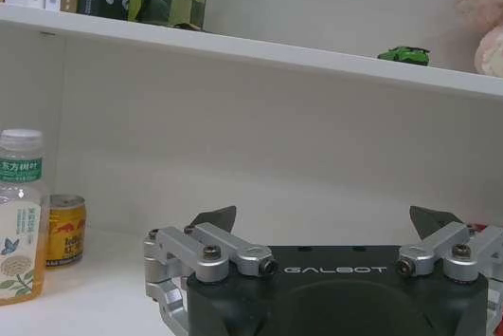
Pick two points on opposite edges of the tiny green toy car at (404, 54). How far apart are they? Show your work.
Actual span ≈ 4.9 cm
Endpoints: (385, 51), (429, 58)
Span in pixels = √((429 − 385)² + (58 − 51)²) = 45 px
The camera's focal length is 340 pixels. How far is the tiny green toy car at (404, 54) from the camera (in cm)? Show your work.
Depth = focal length × actual span ÷ span in pixels = 340 × 4.9 ÷ 45 = 37.0 cm
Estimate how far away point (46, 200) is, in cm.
39.8
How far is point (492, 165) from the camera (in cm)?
55.6
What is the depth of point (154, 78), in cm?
55.3
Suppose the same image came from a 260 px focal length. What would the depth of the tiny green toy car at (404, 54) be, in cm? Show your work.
Depth = focal length × actual span ÷ span in pixels = 260 × 4.9 ÷ 45 = 28.3 cm
